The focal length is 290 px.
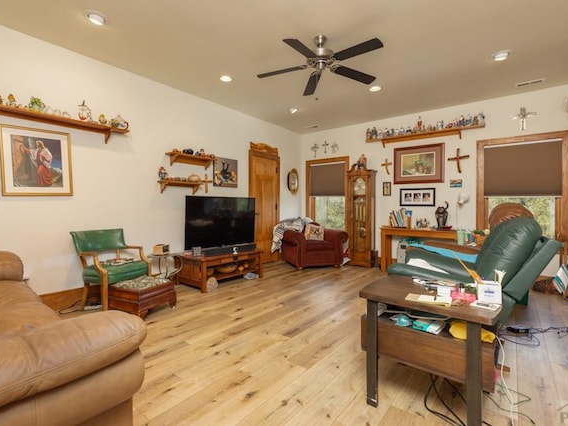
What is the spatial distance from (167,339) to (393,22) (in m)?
3.34

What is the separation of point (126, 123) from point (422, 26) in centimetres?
327

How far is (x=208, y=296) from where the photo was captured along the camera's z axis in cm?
358

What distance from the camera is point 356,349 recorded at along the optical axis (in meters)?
2.32

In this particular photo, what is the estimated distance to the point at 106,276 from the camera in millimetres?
2828

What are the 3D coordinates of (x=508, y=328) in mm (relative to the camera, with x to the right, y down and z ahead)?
(2027, 1044, 2720)

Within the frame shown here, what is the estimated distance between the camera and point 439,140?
4901mm

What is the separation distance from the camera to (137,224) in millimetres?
3720

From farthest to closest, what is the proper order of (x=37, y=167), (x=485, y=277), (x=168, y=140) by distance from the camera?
(x=168, y=140) → (x=37, y=167) → (x=485, y=277)

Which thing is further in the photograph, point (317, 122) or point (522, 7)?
point (317, 122)

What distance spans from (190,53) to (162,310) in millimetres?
2753

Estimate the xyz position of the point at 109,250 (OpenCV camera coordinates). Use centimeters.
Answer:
(-203, 43, 336)

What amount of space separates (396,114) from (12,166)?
209 inches

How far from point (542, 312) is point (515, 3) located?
2.94m

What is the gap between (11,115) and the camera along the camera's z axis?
8.99ft

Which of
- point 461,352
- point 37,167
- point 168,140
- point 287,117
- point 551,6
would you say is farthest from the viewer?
point 287,117

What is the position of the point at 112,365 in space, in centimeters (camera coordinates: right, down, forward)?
(-53, 47, 89)

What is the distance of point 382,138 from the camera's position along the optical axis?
5348 millimetres

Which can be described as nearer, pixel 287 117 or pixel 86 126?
pixel 86 126

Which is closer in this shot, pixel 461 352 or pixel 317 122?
pixel 461 352

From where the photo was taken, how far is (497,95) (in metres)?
4.32

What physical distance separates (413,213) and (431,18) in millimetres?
3230

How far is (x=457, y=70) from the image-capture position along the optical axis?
3.52 metres
